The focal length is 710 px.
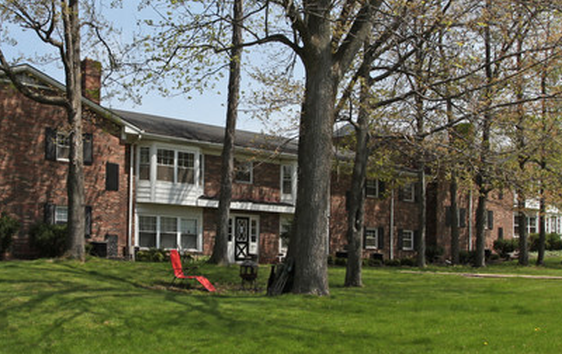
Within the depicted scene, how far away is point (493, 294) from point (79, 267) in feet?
36.6

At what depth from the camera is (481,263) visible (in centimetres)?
3191

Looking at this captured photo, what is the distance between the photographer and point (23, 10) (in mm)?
20385

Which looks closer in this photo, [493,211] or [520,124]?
[520,124]

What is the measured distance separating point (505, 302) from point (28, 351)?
9.33 metres

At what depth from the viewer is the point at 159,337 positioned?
1076cm

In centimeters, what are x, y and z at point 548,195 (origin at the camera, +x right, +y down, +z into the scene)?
(996, 69, 2763)

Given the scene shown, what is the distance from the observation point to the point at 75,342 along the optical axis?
10.5m

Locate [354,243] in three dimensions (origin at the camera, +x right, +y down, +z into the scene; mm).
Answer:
(1954, 1783, 19371)

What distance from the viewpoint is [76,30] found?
22.1m

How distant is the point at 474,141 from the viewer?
20299 millimetres

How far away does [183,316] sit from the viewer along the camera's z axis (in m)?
12.2

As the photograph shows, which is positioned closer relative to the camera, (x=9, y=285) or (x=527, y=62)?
(x=9, y=285)

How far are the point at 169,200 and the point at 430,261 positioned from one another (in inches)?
644

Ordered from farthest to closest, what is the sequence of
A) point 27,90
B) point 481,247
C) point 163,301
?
point 481,247 → point 27,90 → point 163,301

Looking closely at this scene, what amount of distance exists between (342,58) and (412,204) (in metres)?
27.4

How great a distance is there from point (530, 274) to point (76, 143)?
1701 centimetres

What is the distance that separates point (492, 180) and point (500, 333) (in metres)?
9.69

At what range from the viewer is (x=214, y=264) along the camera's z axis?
77.2 ft

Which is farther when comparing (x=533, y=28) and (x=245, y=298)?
(x=533, y=28)

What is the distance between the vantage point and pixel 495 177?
18.6 m

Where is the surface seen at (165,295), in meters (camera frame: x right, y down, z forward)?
(-2.38, 2.44, 14.51)

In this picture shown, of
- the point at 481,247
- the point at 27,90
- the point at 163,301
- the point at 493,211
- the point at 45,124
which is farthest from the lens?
the point at 493,211
